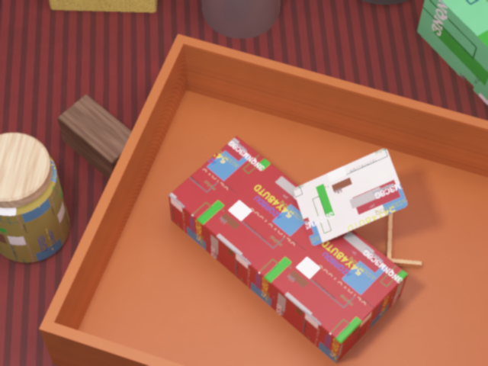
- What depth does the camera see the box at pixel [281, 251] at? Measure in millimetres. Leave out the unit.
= 881
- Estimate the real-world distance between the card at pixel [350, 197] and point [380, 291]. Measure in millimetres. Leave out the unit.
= 81
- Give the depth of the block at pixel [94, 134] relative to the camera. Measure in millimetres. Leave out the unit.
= 947
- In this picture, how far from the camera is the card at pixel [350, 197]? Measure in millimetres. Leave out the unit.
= 881
